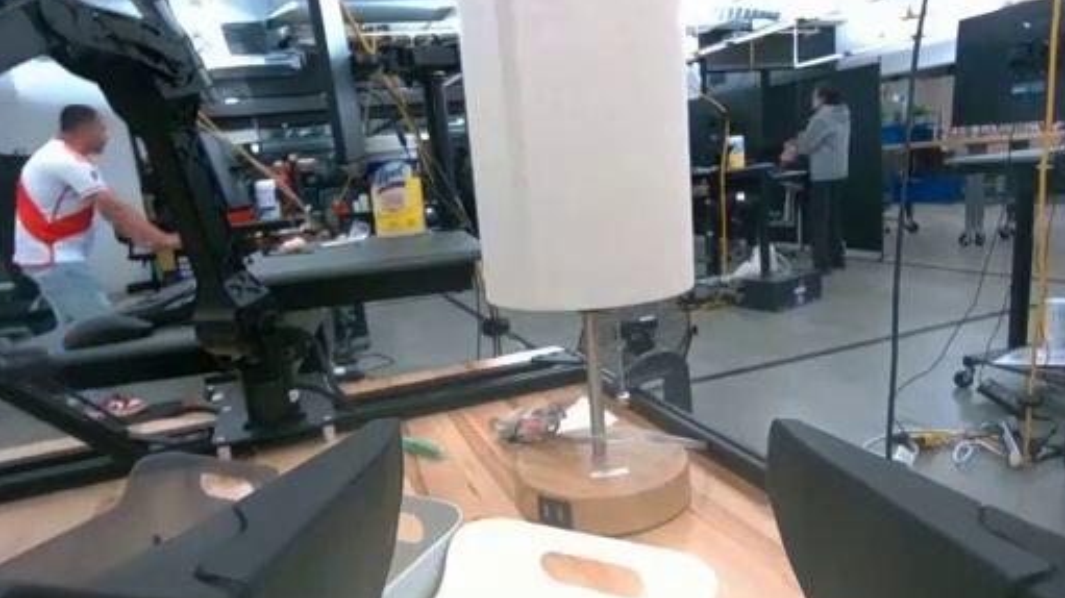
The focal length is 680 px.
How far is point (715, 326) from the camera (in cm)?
454.5
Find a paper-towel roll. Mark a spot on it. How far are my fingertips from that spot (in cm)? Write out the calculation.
Where the fingertips would meet: at (589, 449), depth: about 10.9 cm
Paper-towel roll: at (570, 15), depth: about 38.7 cm
Forward = object depth - fingertip depth = 38.7 - 10.9 = 27.8 cm
Right of the fingertips: about 1.6 cm
Down from the fingertips: about -20.3 cm
Straight-line distance = sqrt(forward^2 + right^2 + down^2) = sqrt(27.8^2 + 1.6^2 + (-20.3)^2) = 34.5 cm
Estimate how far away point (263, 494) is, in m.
0.077
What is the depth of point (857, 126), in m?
4.566
